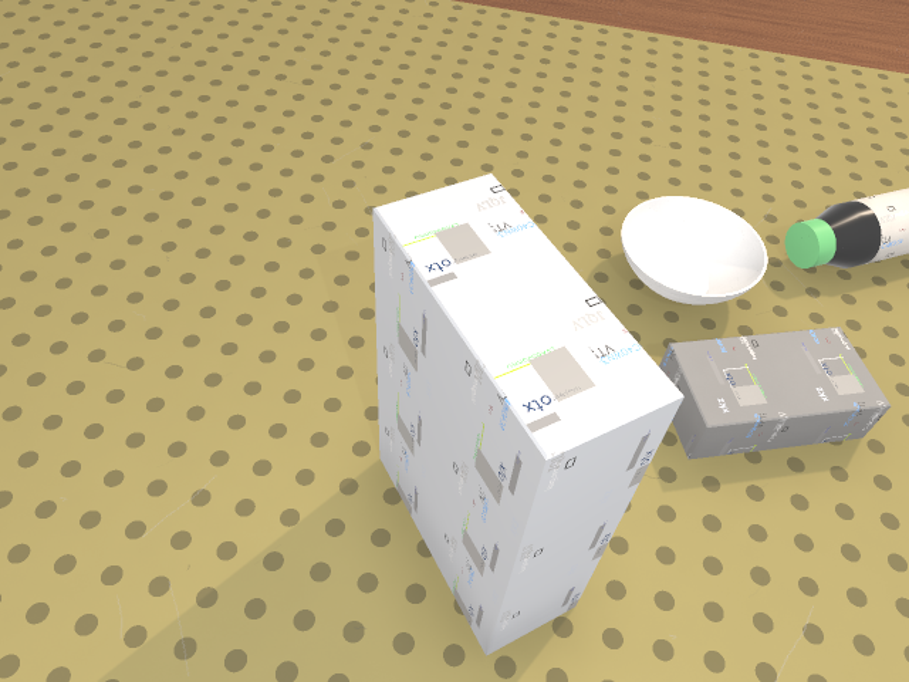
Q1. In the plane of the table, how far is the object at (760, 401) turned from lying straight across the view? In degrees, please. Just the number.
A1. 10

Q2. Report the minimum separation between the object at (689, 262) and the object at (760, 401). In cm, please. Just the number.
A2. 3

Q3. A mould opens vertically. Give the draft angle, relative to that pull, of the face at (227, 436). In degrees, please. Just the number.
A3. 90

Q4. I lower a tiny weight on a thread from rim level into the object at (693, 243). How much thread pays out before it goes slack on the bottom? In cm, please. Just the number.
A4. 3

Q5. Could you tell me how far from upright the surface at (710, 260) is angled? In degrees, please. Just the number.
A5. 49

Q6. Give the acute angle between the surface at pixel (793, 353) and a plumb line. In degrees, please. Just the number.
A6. 90

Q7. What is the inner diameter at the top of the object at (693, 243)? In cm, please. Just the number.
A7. 9

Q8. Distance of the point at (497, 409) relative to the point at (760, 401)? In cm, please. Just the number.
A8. 22

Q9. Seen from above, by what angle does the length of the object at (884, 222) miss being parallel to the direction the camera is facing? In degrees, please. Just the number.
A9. 66

